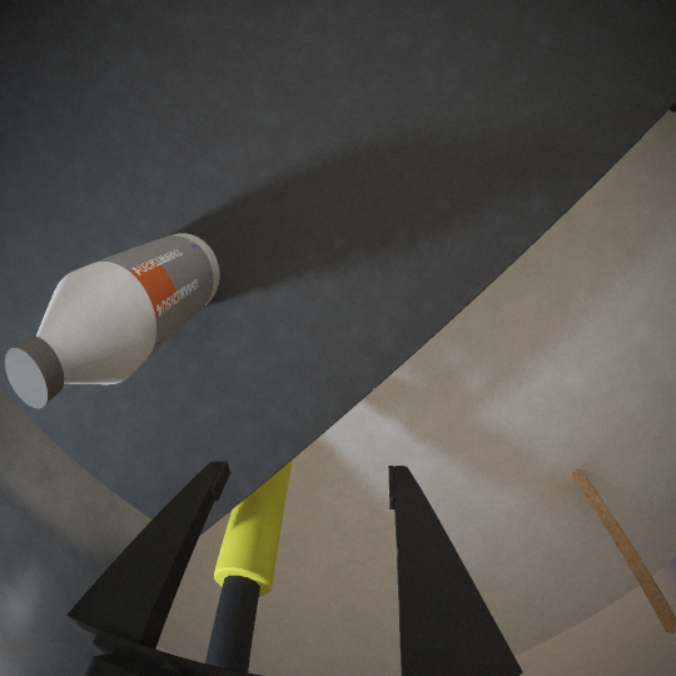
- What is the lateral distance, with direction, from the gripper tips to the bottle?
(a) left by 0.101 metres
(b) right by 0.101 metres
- (a)
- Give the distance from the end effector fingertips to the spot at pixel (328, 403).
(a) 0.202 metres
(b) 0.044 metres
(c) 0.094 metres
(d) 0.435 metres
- (a)
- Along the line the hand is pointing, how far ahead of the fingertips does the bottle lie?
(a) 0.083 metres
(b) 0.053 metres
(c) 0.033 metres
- (c)
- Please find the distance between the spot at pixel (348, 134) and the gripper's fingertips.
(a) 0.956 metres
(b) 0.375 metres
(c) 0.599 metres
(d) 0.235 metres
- (d)
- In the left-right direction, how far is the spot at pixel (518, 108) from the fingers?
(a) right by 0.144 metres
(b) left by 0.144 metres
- (a)
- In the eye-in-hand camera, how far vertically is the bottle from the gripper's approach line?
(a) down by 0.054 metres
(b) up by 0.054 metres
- (b)
